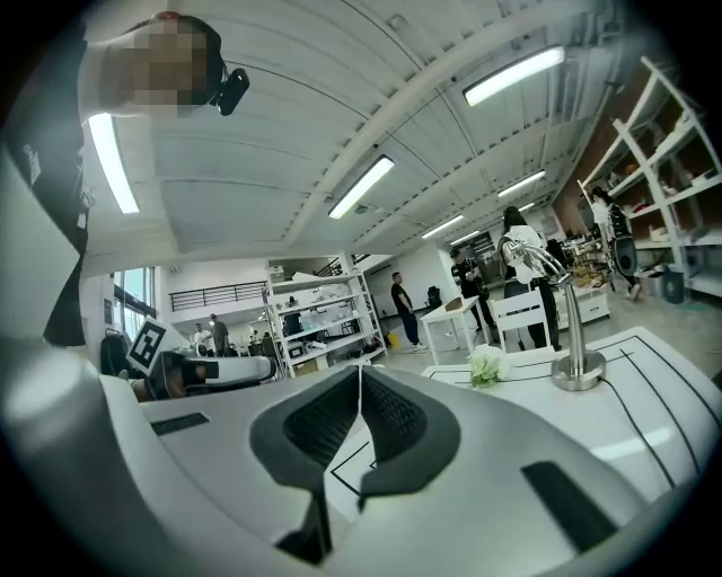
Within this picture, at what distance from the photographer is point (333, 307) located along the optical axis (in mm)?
3267

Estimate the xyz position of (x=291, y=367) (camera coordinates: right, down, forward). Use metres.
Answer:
(-1.052, 1.233, 2.272)

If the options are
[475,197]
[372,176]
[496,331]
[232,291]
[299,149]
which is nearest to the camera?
[299,149]

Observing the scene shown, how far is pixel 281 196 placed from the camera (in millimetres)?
2119

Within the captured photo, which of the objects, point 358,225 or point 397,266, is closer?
point 358,225

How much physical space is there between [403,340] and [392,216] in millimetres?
3014

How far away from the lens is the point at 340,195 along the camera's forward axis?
2.552 m

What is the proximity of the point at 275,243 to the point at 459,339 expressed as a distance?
4.013 meters

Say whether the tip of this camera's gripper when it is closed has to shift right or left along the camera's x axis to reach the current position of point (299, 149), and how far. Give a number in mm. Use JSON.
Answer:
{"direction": "left", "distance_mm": 681}

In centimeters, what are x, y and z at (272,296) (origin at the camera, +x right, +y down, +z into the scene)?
(-135.5, 18.0, 238.2)

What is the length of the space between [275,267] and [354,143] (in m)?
2.249

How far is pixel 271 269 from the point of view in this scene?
2.701m

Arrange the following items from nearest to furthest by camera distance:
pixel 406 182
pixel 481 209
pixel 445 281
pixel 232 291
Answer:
pixel 406 182
pixel 481 209
pixel 445 281
pixel 232 291

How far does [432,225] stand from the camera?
501.0cm

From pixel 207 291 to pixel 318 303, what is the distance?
7.030 metres

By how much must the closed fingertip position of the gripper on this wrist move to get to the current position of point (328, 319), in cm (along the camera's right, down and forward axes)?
(-63.1, 60.1, 304.2)

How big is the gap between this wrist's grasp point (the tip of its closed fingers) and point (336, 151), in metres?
2.302

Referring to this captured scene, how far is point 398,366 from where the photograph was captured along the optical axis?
2.630 metres

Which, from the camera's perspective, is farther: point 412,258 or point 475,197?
point 412,258

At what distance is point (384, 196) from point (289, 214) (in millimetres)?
1717

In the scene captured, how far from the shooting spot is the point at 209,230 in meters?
2.060

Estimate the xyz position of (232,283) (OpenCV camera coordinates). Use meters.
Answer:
(-5.895, -0.071, 6.658)

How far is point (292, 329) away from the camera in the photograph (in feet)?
10.158

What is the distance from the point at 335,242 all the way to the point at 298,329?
2305 mm

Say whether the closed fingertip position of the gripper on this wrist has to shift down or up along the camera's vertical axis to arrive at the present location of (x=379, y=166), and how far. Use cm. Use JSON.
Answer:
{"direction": "up", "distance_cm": 138.7}

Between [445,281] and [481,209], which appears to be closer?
[481,209]

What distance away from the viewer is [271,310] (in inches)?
102.51
